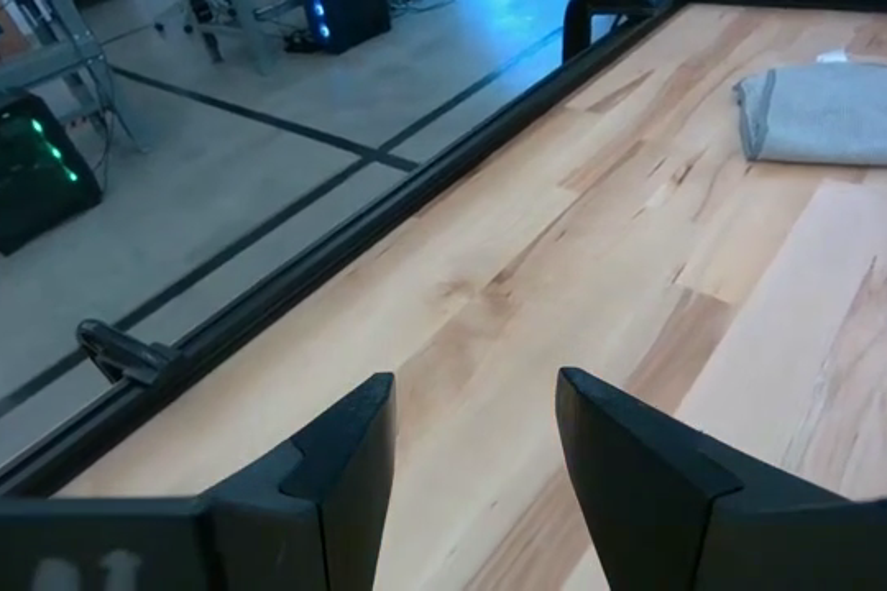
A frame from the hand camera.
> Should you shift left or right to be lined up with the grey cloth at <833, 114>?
Right
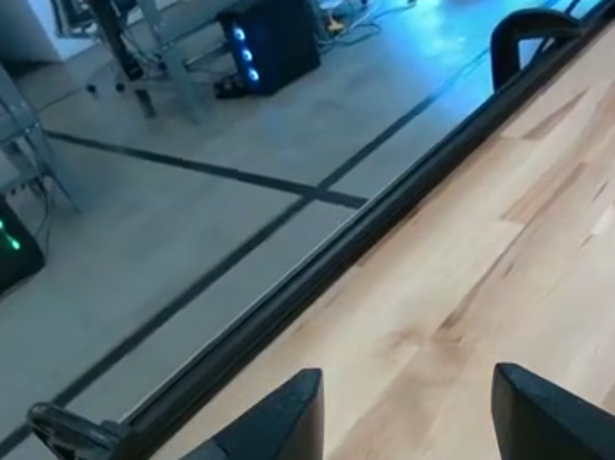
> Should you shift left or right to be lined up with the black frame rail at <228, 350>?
Left
